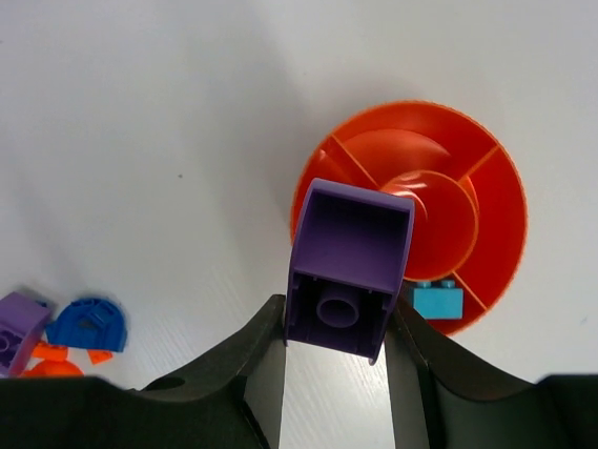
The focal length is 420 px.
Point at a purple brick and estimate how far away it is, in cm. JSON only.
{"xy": [24, 319], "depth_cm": 30.4}
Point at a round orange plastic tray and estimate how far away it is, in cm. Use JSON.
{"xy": [421, 150], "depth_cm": 31.3}
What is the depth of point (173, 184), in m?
0.330
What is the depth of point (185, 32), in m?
0.321
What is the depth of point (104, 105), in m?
0.320
